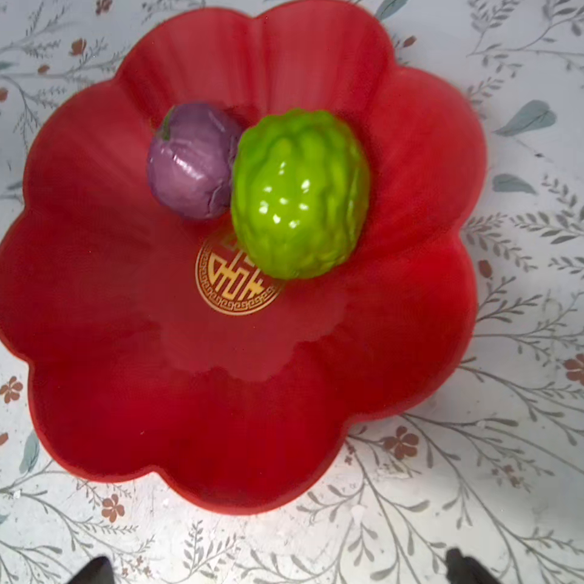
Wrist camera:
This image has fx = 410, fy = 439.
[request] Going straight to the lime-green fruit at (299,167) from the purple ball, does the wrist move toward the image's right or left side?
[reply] right
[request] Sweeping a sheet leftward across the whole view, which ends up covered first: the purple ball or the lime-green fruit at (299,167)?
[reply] the lime-green fruit
